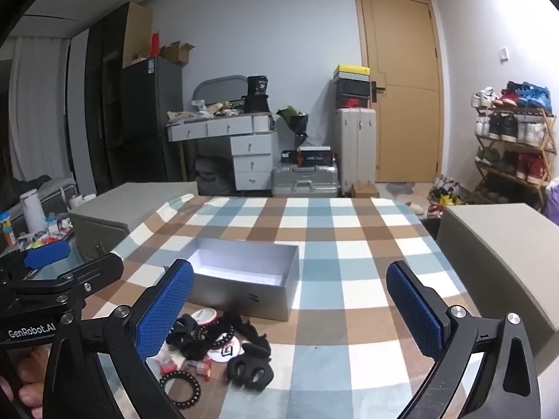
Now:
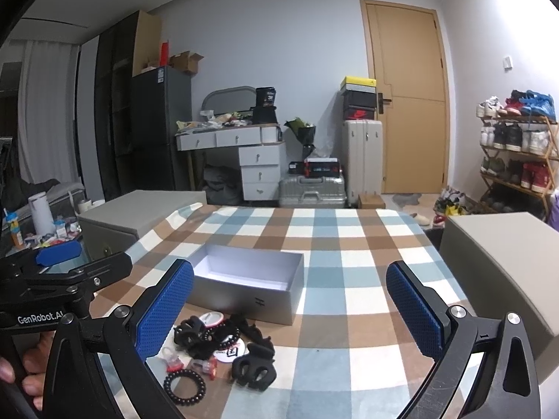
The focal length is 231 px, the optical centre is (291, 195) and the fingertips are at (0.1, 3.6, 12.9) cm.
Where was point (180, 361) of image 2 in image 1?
[173, 362]
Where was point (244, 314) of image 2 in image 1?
[238, 311]
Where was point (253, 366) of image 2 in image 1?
[249, 366]
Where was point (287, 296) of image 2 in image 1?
[283, 291]
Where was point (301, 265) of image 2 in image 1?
[296, 258]
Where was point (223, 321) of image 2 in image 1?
[216, 318]
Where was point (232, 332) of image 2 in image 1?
[226, 330]
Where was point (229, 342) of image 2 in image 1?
[223, 341]
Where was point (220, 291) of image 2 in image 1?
[213, 287]
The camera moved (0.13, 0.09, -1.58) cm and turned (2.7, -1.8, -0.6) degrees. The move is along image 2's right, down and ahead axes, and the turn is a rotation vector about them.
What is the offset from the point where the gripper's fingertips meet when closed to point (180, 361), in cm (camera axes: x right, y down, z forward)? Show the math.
In image 1: (173, 362)
Lens distortion: too large to triangulate
Estimated depth ≈ 19.6 cm
Right of the camera ≈ -13.2 cm
Down from the camera ≈ 19.7 cm
Offset = (right, down, depth) - fingertips = (-13.2, 19.7, 19.6) - (0.1, 3.6, 12.9) = (-13.3, 16.1, 6.7) cm
If I closed now, would that point be between the fingertips? no
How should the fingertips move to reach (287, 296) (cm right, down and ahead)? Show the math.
In image 1: (283, 291)
Lens distortion: small
Corrected for the turn = (283, 291) rotated by (-2.7, 1.8, 0.6) degrees = (289, 304)
Parallax in y = 304 - 296 = 8 px, too small to triangulate
Estimated depth ≈ 26.3 cm
Right of the camera ≈ -0.4 cm
Down from the camera ≈ 12.4 cm
Offset = (right, down, depth) - fingertips = (-0.4, 12.4, 26.3) - (0.1, 3.6, 12.9) = (-0.5, 8.8, 13.4) cm
If I closed now, would that point be between the fingertips? no
